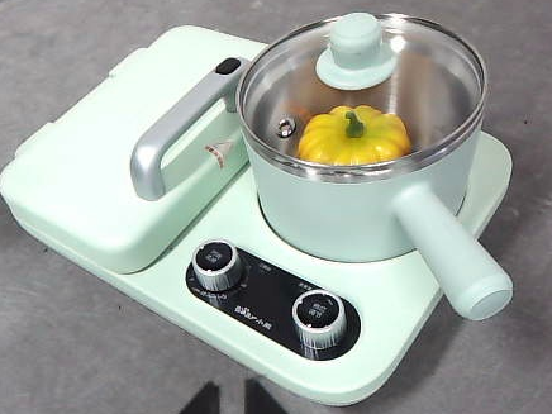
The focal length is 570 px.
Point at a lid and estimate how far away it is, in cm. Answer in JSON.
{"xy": [324, 66], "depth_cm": 35.9}
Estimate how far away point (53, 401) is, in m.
0.44
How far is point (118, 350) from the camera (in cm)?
45.6
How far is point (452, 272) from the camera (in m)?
0.31
